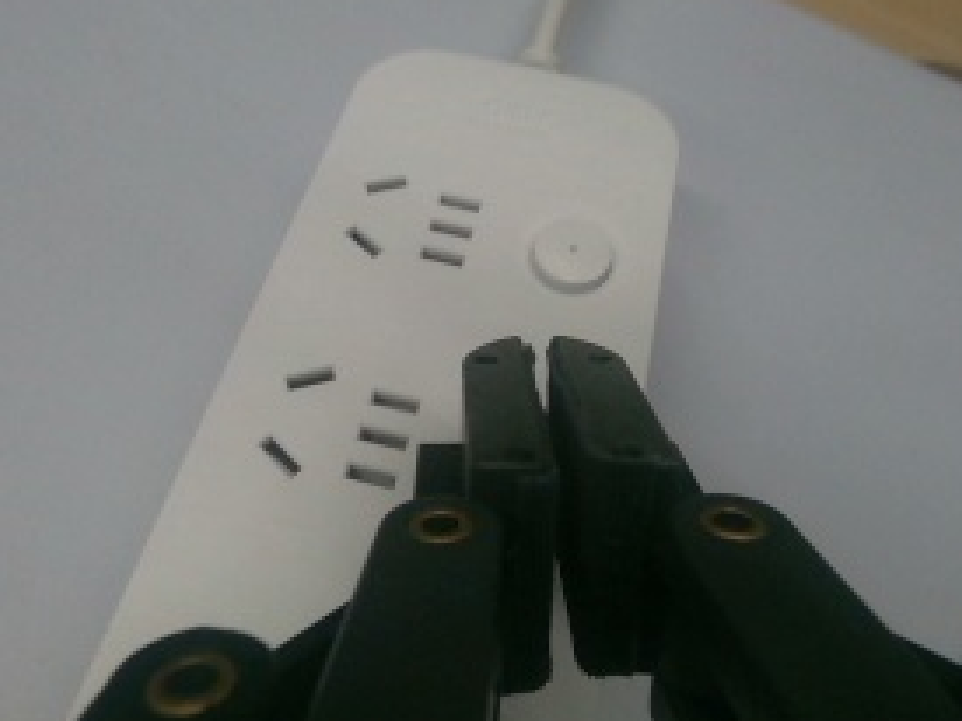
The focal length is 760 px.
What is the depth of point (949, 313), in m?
0.172
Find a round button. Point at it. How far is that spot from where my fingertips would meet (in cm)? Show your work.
Where the fingertips would meet: at (513, 397), depth ≈ 11.2 cm
Round button: at (571, 246), depth ≈ 13.5 cm
Ahead = object depth − fingertip depth = 13.5 − 11.2 = 2.3 cm
Right of the fingertips ≈ 1.2 cm
Down from the fingertips ≈ -2.5 cm
Straight-line distance = √(ahead² + right² + down²) = √(2.3² + 1.2² + (-2.5)²) = 3.6 cm
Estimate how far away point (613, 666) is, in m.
0.077
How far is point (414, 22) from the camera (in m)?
0.211
